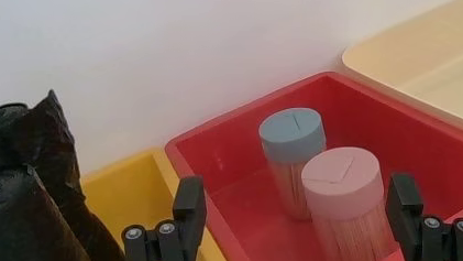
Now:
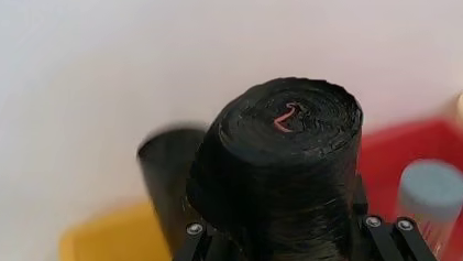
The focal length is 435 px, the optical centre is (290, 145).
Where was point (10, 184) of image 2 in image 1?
out of view
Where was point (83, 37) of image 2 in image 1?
out of view
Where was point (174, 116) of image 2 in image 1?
hidden
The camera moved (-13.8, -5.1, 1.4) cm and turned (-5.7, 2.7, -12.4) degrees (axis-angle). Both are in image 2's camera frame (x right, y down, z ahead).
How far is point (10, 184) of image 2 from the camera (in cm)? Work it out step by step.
Same point in image 1: out of view, so can't triangulate
Depth by eye ~ 30.5 cm
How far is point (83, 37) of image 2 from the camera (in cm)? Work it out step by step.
Same point in image 1: out of view, so can't triangulate
Depth by eye ~ 27.5 cm
